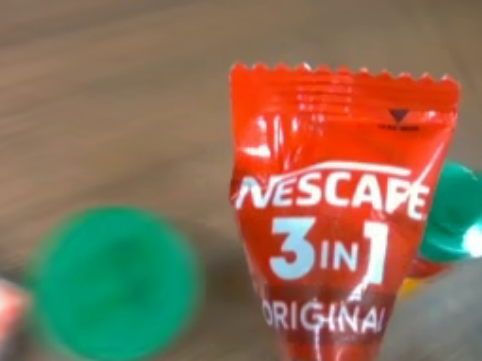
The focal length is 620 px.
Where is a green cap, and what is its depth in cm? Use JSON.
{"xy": [120, 275], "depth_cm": 25.4}
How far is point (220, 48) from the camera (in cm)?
39.9
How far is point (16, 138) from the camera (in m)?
0.335
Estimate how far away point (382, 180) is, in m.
0.094
